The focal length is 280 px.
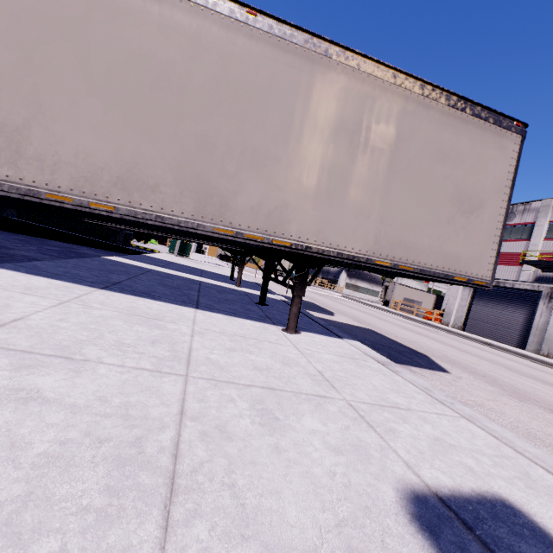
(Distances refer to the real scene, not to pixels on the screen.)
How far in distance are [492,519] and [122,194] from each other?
4027 millimetres

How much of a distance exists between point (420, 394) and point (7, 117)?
17.2ft

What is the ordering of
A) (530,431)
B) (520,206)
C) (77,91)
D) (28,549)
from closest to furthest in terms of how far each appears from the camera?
(28,549)
(77,91)
(530,431)
(520,206)

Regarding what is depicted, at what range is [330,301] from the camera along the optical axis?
62.4 feet

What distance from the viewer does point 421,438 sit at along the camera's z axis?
1904 mm

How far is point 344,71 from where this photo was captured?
12.5 feet

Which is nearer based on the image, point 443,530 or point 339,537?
point 339,537

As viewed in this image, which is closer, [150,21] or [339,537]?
[339,537]

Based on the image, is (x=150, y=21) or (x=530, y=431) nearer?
(x=150, y=21)

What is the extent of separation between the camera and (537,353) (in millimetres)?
18859

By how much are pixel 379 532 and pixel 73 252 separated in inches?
547

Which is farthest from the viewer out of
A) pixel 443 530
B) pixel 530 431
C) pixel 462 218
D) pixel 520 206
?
pixel 520 206

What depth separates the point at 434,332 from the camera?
676 inches

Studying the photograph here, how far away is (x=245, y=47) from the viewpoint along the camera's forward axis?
345 cm

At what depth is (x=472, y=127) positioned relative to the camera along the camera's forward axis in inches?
174

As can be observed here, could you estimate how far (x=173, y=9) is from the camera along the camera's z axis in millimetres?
3213

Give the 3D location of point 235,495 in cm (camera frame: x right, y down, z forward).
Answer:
(-15, 82, 104)

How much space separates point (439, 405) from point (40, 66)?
5407 mm

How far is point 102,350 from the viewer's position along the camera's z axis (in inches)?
75.4

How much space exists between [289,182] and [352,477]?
3301mm

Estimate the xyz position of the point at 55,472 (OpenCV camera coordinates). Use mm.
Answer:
(-745, 660, 933)

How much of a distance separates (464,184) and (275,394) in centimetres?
458

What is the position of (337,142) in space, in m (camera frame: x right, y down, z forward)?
(0.85, -1.88, 3.87)
